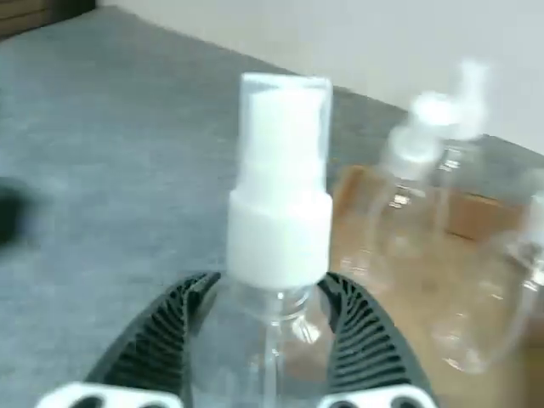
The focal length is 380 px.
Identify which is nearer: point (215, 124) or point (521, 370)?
point (521, 370)

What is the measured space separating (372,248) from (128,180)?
21.7 cm

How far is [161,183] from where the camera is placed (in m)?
0.338

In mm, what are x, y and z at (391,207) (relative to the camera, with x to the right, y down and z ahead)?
(88, 3, 306)

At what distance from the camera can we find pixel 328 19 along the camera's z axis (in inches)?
16.66

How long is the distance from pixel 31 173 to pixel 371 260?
0.305 meters

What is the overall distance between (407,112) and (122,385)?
16.02 inches

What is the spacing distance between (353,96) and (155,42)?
28.6 centimetres

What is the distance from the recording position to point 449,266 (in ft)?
0.919

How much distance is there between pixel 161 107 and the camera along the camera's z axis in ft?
1.377

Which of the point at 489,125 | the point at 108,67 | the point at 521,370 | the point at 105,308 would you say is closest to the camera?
the point at 521,370

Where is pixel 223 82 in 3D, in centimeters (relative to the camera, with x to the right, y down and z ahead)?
(-6.9, -14.7, 46.0)

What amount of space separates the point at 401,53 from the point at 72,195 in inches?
13.53

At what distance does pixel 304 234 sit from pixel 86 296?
0.738 feet

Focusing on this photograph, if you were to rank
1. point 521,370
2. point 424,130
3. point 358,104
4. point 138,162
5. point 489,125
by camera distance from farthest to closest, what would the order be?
point 358,104 → point 489,125 → point 138,162 → point 521,370 → point 424,130

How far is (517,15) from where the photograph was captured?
1.059 feet

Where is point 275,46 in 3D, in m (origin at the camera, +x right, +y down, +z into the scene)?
(-0.007, -0.199, 0.482)

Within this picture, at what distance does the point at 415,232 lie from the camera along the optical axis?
0.300 m

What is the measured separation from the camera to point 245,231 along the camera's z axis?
95 millimetres

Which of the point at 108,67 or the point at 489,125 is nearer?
the point at 489,125

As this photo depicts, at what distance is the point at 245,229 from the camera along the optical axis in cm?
9.4

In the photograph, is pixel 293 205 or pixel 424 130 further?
pixel 424 130

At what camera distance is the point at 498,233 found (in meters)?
0.280
